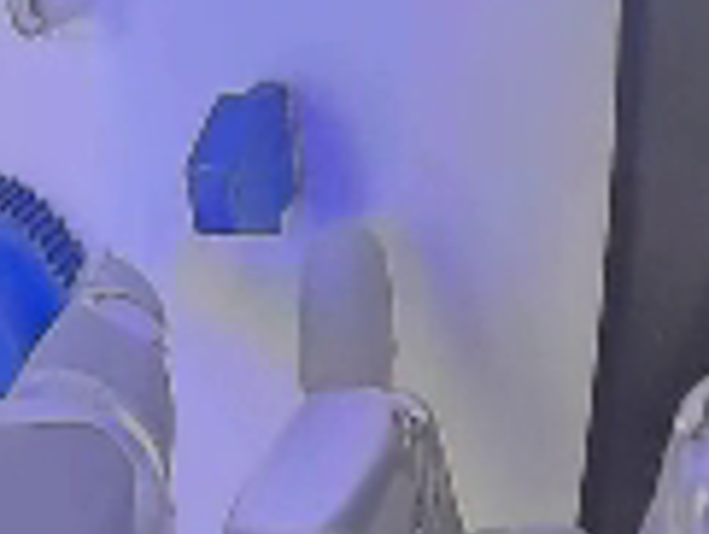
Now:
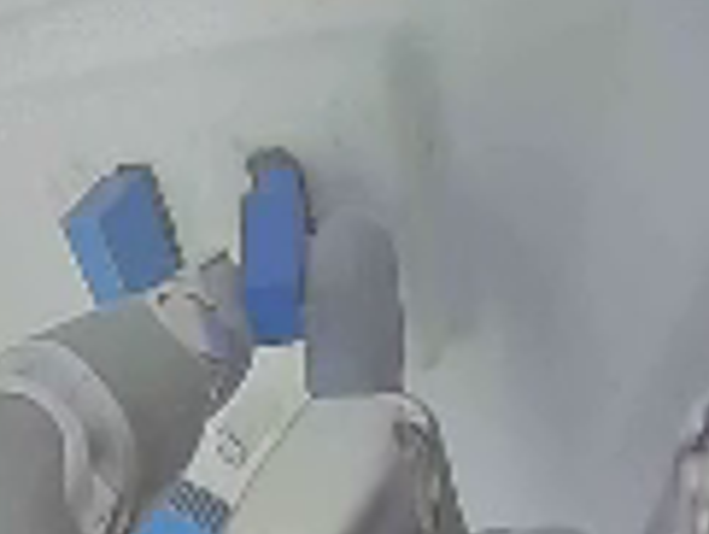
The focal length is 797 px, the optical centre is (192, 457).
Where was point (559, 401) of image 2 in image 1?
out of view
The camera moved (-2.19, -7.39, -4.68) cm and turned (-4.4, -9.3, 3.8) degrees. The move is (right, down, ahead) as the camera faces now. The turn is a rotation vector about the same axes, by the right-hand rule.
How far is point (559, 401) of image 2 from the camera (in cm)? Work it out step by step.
Match in image 1: out of view, so can't triangulate
Estimated depth ≈ 13.7 cm
